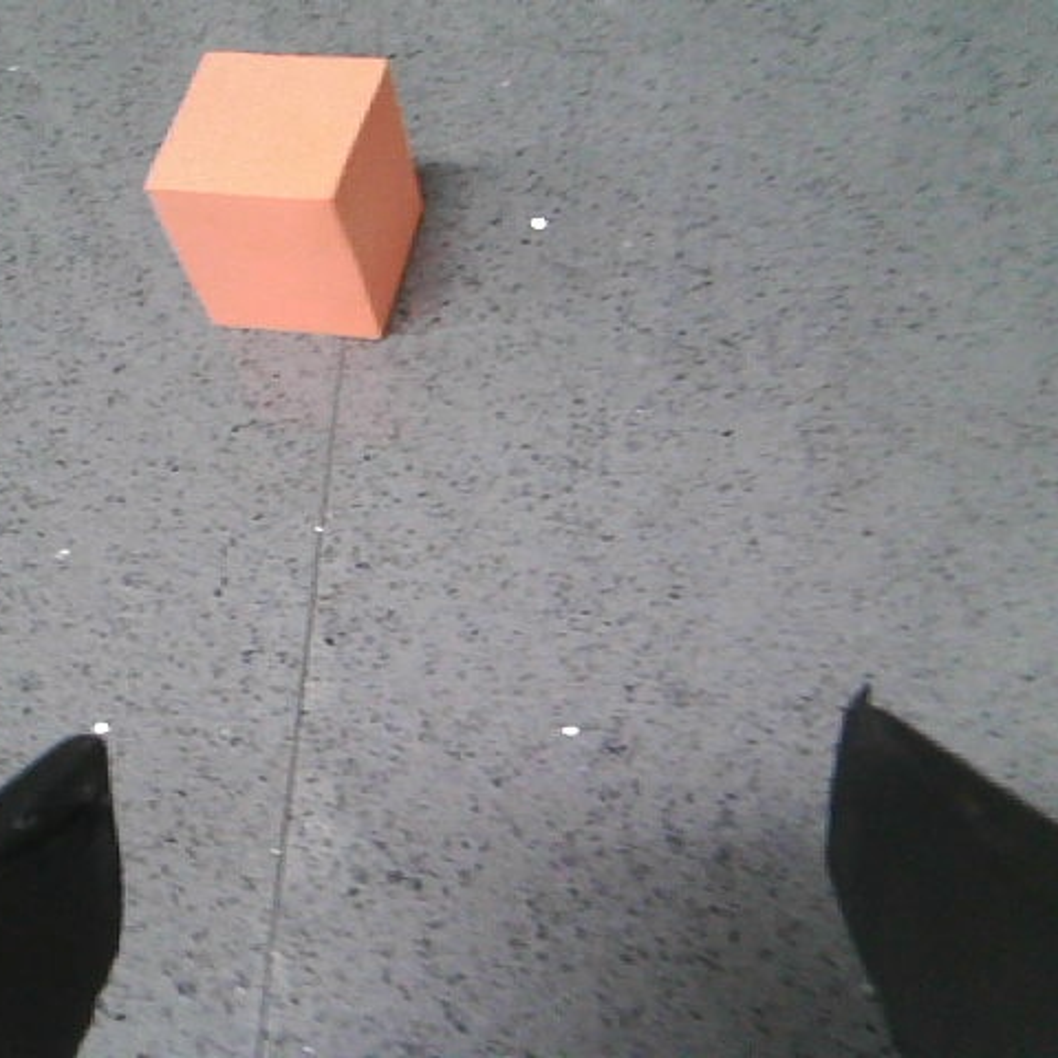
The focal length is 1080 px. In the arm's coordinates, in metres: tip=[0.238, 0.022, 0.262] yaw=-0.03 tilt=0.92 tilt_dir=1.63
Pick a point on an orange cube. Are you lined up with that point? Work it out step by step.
Orange cube: at (281, 181)
Spot straight below the gripper: (563, 1003)
Error right in the picture ≈ -0.063 m
Error up in the picture ≈ 0.208 m
Picture right, in the arm's axes = (cos(yaw), sin(yaw)) = (cos(-0.03), sin(-0.03)) = (1.000, -0.030)
Picture up, in the arm's axes = (-sin(yaw), cos(yaw)) = (0.030, 1.000)
Move = error right × picture right + error up × picture up = -0.063 × (1.000, -0.030) + 0.208 × (0.030, 1.000) = (-0.057, 0.210) m
New position = tip + move = (0.238, 0.022) + (-0.057, 0.210) = (0.181, 0.232) m
Distance to move = √((-0.057)² + 0.210²) = 0.218 m
Lined up (within 0.02 m)? 0.218 ≥ 0.02, so no
